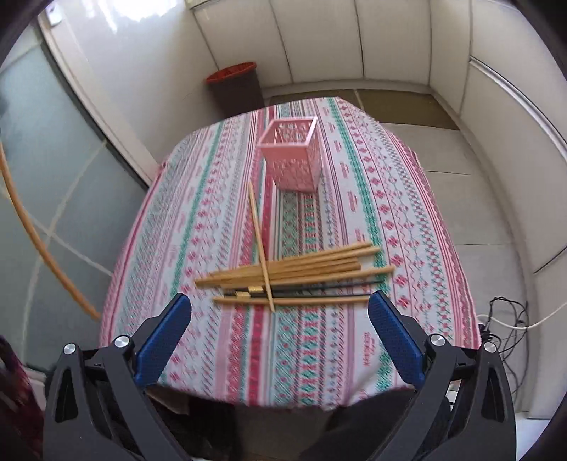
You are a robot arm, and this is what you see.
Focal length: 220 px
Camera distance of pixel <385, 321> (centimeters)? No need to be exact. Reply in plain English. It's about 9 centimetres away.
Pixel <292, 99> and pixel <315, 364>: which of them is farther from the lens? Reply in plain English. The more distant is pixel <292, 99>.
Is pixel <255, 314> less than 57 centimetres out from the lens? yes
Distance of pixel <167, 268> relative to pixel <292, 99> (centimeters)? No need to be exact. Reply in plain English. Estimated: 114 centimetres.
